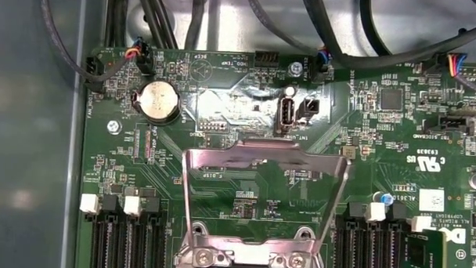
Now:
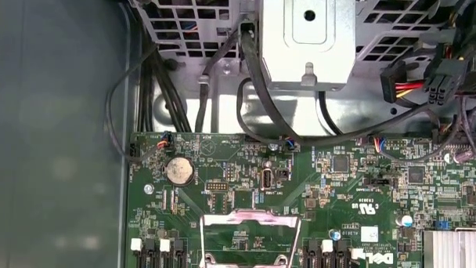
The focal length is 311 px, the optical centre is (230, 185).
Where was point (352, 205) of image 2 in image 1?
[408, 158]
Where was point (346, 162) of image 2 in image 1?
[399, 97]
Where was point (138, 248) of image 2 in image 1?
[93, 209]
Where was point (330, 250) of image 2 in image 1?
[381, 218]
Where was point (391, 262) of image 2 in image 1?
[462, 241]
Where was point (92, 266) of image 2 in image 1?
[4, 227]
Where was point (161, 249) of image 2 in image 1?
[127, 211]
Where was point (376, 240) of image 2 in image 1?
[441, 209]
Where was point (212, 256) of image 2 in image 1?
[204, 226]
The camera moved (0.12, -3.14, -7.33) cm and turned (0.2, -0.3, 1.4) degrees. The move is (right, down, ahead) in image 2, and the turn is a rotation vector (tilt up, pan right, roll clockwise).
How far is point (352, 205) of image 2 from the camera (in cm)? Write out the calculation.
Match in image 1: (408, 158)
Lens distortion: small
Without the rotation = (408, 158) rotated by (-0.2, 0.3, -1.4) degrees = (409, 155)
Disparity in x = 409 - 352 = 57 px
Pixels from centre = 409 - 230 = 179 px
Depth = (focal length * move right - pixels from centre * move ahead) / disparity = (311 * 0.12 - 179 * (-7.33)) / 57 = (37.32 - (-1312.07)) / 57 = 1349.39 / 57 = 23.7 cm
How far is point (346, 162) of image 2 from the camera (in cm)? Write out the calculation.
Match in image 1: (399, 97)
Lens distortion: small
Without the rotation = (399, 97) rotated by (-0.2, 0.3, -1.4) degrees = (399, 94)
Disparity in y = 94 - 162 = -68 px
Pixels from centre = 94 - 185 = -91 px
Depth = (focal length * move down - pixels from centre * move ahead) / disparity = (311 * (-3.14) - (-91) * (-7.33)) / (-68) = (-976.54 - 667.03) / (-68) = -1643.57 / (-68) = 24.2 cm
